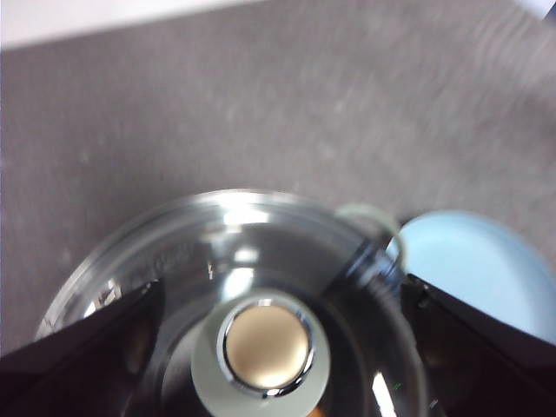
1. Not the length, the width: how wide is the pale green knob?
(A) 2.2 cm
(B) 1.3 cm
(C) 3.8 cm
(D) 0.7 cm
(C) 3.8 cm
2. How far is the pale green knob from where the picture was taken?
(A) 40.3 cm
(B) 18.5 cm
(B) 18.5 cm
